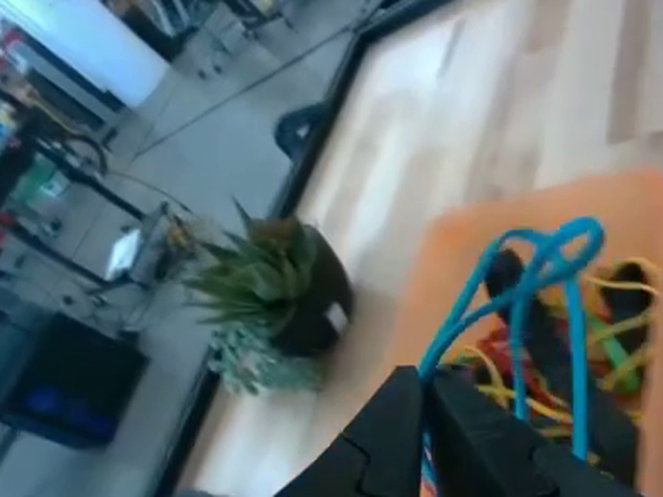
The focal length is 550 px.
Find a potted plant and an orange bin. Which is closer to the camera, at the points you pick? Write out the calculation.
Potted plant: at (271, 284), depth ≈ 34.0 cm
Orange bin: at (628, 200), depth ≈ 24.2 cm
Comparison: 24.2 < 34.0
Answer: orange bin
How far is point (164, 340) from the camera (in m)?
2.643
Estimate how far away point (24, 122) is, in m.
2.795
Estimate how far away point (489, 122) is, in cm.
42.9
